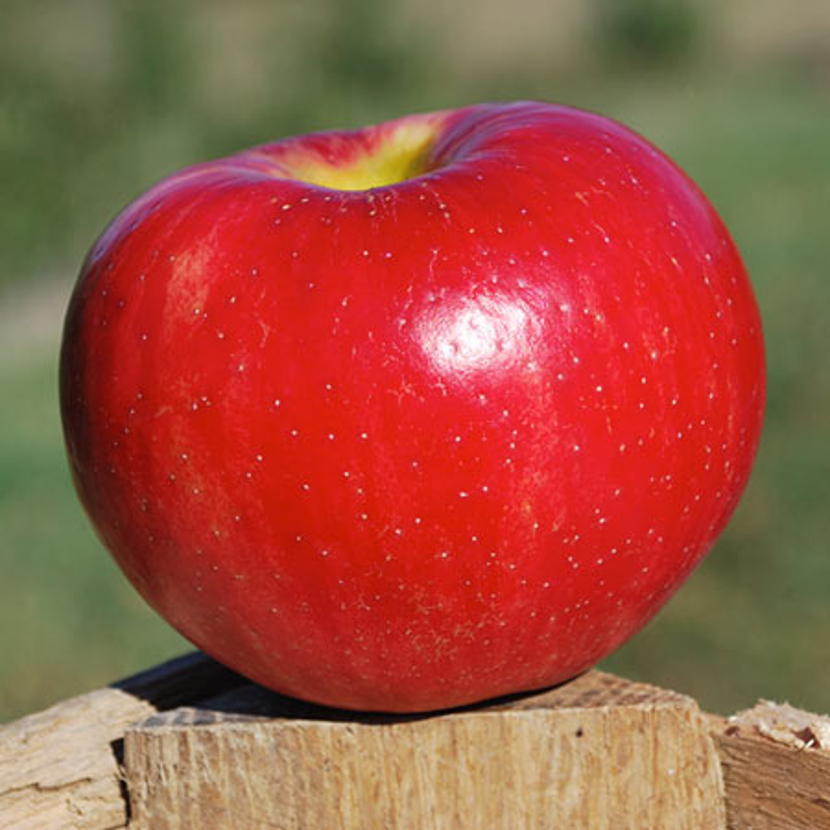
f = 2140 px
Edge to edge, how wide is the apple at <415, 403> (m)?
0.080 m or so.

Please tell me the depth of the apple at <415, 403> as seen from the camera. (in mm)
Around 238 mm.

